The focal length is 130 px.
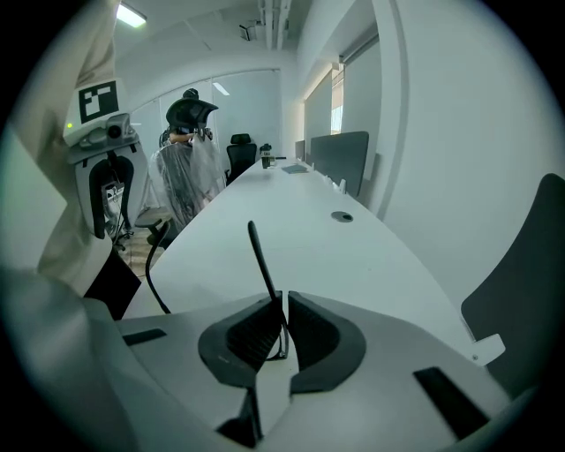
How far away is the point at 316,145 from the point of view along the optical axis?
2.854 feet

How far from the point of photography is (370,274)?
0.217 m

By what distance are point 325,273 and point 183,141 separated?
85.7 centimetres

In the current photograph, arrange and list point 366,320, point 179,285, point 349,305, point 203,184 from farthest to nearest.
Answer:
1. point 203,184
2. point 179,285
3. point 349,305
4. point 366,320

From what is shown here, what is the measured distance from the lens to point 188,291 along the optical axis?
0.189 m

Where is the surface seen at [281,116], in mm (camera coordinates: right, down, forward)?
(-53, -1813, 1846)

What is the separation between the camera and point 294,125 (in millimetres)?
1933

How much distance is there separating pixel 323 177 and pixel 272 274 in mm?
739

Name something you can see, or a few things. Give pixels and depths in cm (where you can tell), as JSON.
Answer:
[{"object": "round grommet", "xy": [343, 217], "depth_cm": 39.2}, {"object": "glasses", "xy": [260, 257]}]

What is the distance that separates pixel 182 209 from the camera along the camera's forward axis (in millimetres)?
634

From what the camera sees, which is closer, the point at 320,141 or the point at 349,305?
the point at 349,305

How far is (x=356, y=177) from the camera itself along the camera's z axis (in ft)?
1.463

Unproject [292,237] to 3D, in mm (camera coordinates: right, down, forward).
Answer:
(20, 30, 316)

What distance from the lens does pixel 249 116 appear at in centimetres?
182.1

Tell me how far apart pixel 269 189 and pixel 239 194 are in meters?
0.143

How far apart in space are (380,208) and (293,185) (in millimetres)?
413

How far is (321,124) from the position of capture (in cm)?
121.2

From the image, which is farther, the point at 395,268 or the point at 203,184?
the point at 203,184
